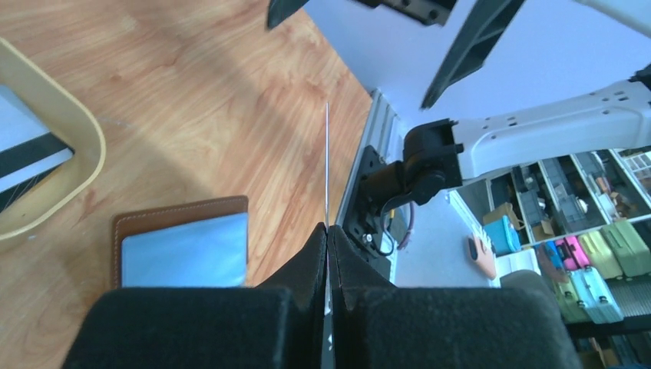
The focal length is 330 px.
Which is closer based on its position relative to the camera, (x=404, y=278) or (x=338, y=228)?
(x=338, y=228)

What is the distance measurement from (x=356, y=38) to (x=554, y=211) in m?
4.238

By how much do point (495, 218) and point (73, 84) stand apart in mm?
4241

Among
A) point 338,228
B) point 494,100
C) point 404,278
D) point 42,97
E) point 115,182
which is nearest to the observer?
point 338,228

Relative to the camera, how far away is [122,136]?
0.253 meters

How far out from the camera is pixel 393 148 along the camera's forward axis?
2.151 feet

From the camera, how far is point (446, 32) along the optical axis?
62.0 centimetres

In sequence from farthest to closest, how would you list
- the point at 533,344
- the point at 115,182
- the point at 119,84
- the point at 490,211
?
the point at 490,211
the point at 119,84
the point at 115,182
the point at 533,344

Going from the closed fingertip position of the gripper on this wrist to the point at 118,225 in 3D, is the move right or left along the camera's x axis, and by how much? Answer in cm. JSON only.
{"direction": "left", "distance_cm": 11.7}

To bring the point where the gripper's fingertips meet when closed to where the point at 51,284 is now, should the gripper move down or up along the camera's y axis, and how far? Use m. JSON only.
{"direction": "down", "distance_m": 0.037}

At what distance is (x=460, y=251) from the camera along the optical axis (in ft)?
2.372

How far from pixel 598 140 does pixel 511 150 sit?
8.4 centimetres

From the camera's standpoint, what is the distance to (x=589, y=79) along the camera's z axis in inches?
23.92

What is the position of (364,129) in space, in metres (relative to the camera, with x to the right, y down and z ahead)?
(0.059, -0.103, 0.592)

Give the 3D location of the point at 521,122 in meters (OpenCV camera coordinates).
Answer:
(0.220, -0.075, 0.380)

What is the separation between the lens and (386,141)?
648mm

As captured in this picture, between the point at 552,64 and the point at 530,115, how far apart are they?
32.0 cm

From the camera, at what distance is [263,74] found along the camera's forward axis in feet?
1.388

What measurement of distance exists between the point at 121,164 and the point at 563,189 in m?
4.862

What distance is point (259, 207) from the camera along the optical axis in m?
0.332

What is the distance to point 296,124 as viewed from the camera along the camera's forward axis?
0.437 metres

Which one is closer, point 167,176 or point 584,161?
point 167,176

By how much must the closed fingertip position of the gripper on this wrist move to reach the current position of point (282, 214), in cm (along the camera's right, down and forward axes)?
(-5.1, 1.0, 20.4)

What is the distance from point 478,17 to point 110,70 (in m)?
0.273

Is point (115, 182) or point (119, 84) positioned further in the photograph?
point (119, 84)

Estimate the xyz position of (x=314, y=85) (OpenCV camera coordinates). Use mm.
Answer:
(-26, -157, 512)

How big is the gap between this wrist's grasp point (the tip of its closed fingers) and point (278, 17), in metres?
0.112
